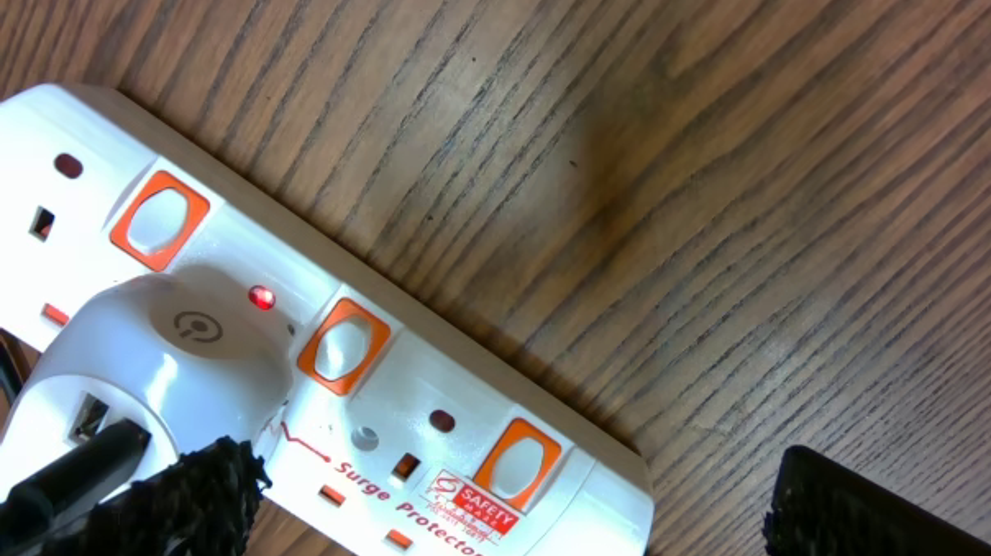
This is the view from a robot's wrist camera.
jaw tip to the white plug @ column 141, row 369 distance: 3.0 in.
the socket @ column 411, row 392 lateral displacement from the gripper axis: Left by 1.1 in.
fingertip approach distance the socket @ column 411, row 392: 1.6 in.
